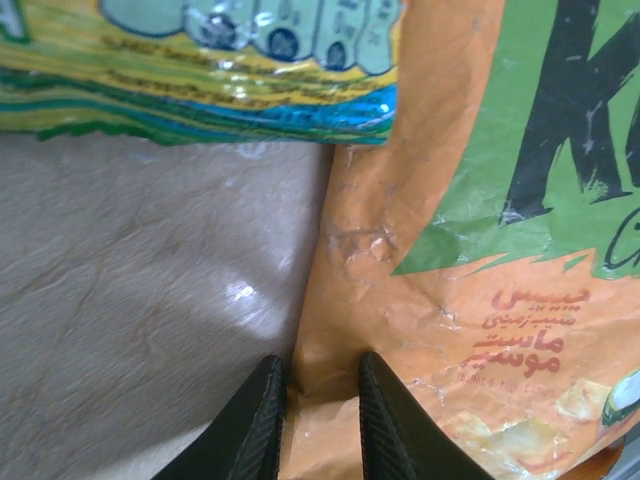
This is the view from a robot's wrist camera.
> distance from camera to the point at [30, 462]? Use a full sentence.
From the lens, the point at [30, 462] is about 7.5 cm away.
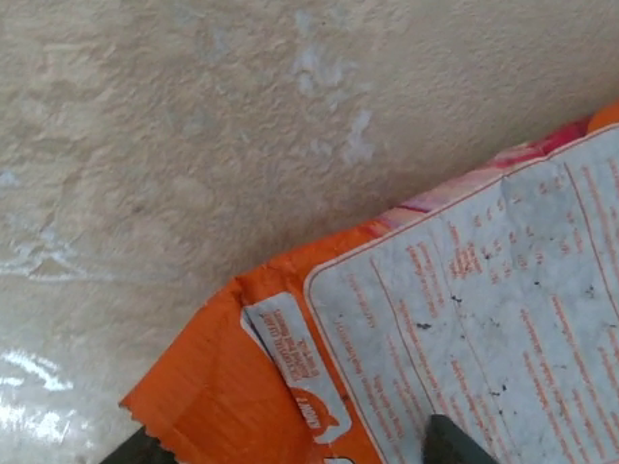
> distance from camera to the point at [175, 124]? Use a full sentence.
From the lens, the point at [175, 124] is about 8.9 cm away.
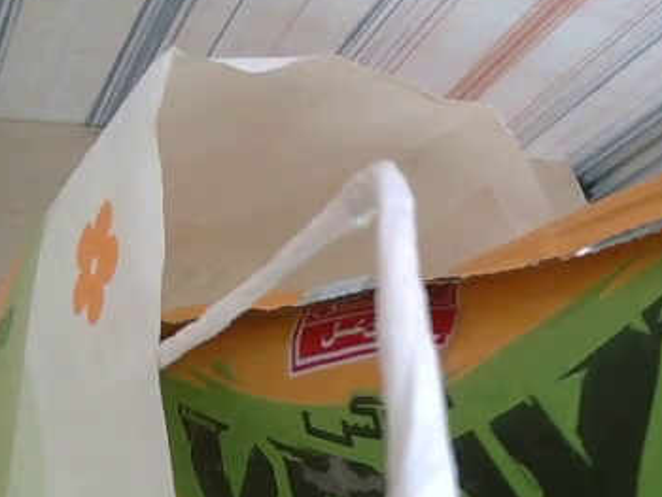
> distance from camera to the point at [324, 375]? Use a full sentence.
From the lens, the point at [324, 375] is about 13.8 cm away.
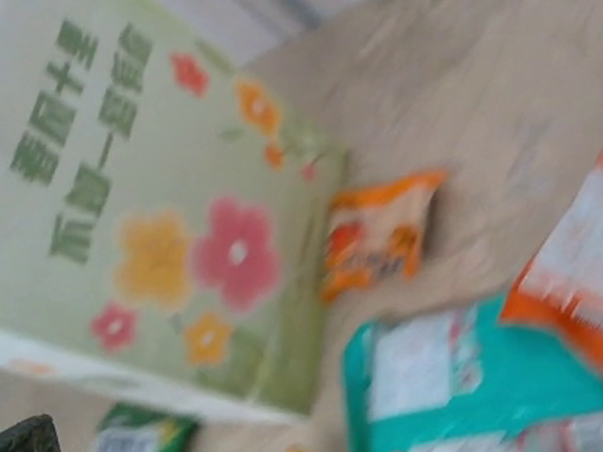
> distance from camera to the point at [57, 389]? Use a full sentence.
From the lens, the point at [57, 389] is about 66.2 cm away.
